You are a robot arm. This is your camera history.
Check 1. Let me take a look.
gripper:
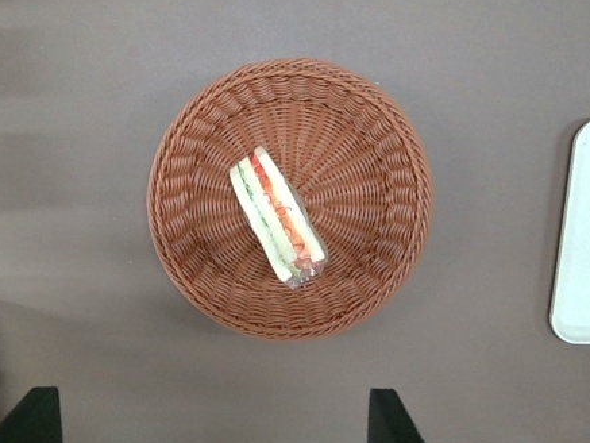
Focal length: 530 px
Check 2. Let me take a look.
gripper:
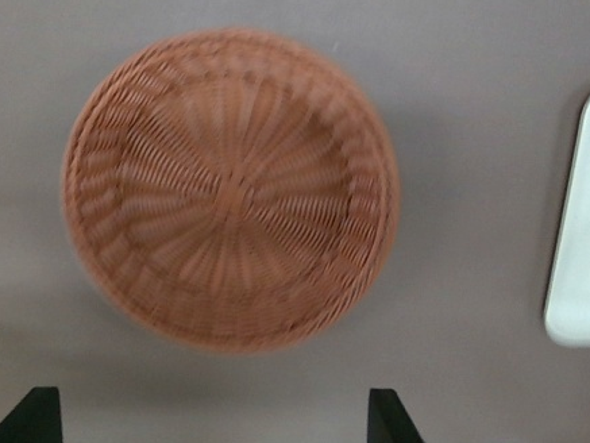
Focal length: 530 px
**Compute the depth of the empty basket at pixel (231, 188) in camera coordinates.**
Approximately 0.492 metres.

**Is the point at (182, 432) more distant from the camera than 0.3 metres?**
Yep.

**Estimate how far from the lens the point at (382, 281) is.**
Approximately 0.542 metres.

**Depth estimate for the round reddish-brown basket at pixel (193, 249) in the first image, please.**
Approximately 0.575 metres.

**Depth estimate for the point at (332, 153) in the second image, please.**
Approximately 0.482 metres.

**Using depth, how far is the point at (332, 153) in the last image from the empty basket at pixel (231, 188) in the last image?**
Approximately 0.099 metres.

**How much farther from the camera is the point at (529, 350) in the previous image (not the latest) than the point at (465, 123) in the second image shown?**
0.156 metres.

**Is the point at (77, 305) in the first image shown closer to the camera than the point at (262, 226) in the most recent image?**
Nope.

